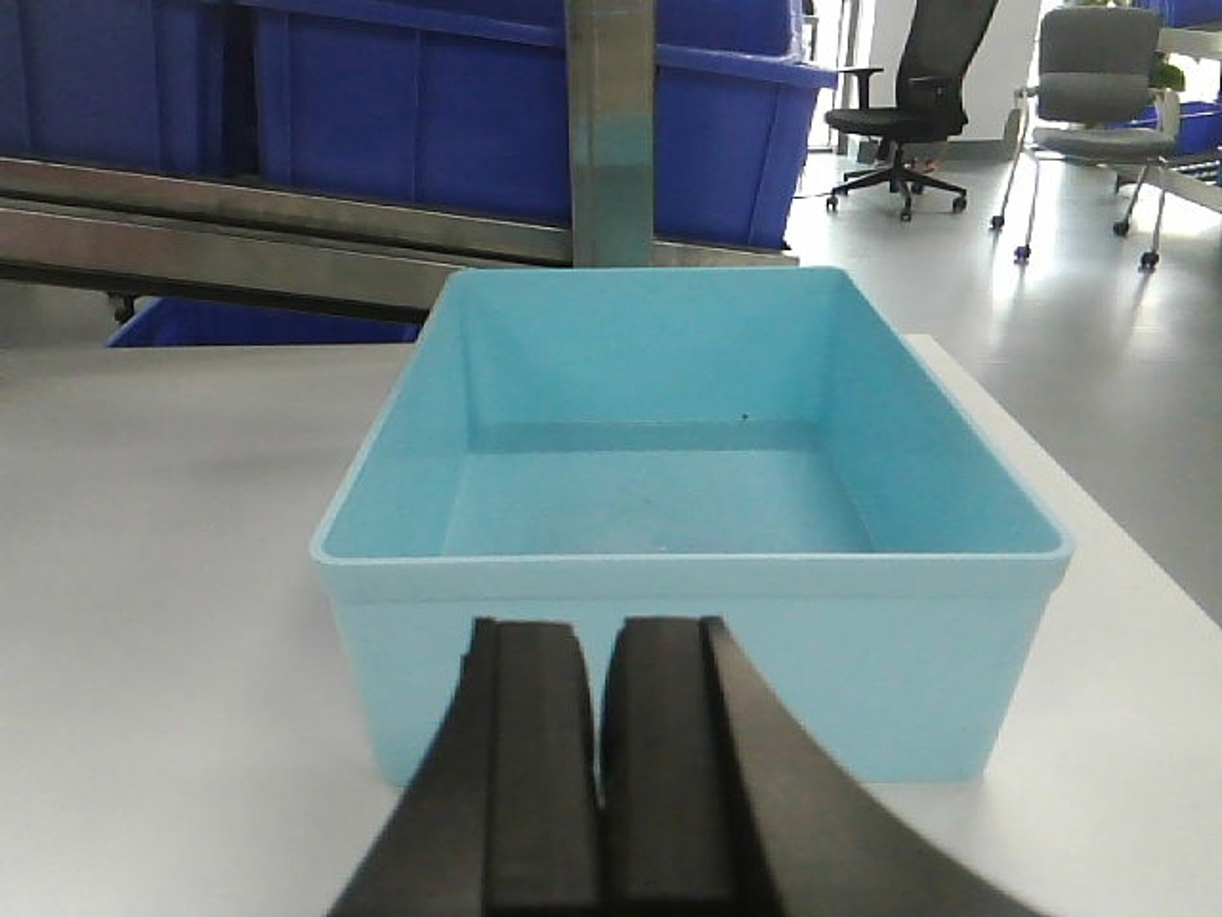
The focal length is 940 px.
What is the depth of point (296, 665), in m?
0.395
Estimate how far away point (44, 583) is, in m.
0.450
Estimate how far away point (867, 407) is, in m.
0.486
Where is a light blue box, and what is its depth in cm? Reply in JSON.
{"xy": [600, 447], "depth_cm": 56.3}
